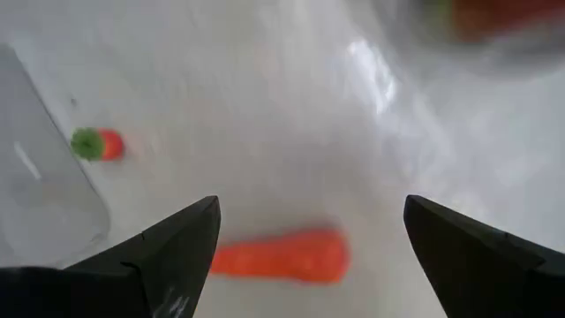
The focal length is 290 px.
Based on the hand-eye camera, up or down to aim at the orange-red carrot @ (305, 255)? down
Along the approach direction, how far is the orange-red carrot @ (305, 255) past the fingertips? 8.4cm
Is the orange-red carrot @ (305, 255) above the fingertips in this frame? no
